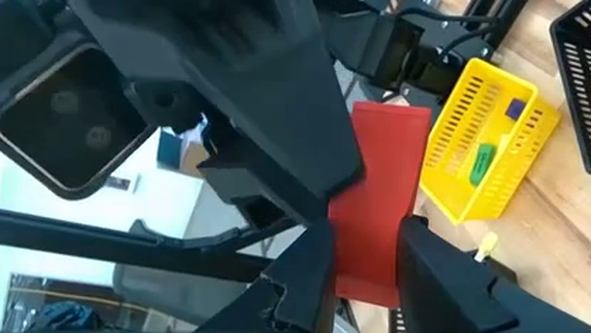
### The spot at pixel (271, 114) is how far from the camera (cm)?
10.2 cm

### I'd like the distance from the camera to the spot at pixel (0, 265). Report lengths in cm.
447.3 cm

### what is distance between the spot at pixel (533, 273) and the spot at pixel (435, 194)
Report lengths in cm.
12.8 cm

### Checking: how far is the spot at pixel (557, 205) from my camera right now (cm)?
41.2 cm

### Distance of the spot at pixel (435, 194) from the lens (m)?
0.499 m

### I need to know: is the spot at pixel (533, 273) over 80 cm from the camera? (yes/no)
no

